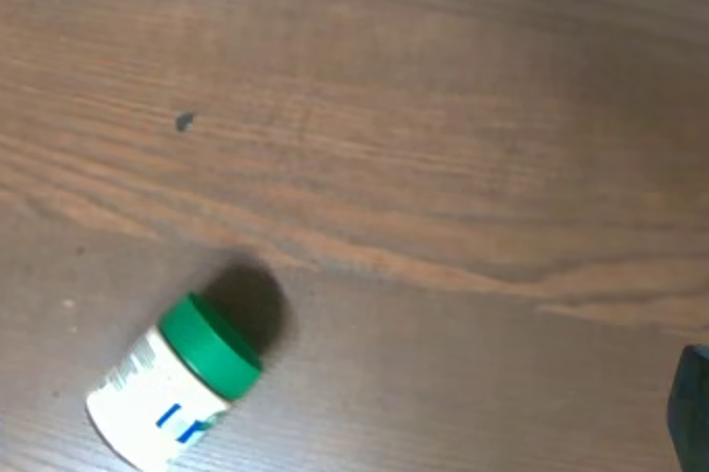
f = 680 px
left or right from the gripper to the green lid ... Left.
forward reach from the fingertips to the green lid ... 225 mm.
